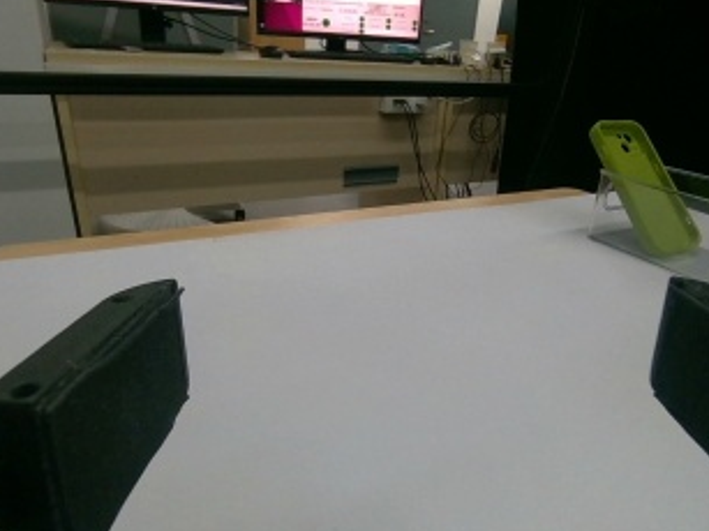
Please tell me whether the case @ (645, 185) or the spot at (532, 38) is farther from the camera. The spot at (532, 38)
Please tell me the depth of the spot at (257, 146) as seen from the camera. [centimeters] Around 152 cm
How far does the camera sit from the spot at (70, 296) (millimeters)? Around 366 mm
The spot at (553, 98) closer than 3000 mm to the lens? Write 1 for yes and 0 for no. 1
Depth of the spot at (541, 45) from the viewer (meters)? Around 1.50 m
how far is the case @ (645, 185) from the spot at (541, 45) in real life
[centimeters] Around 123 cm
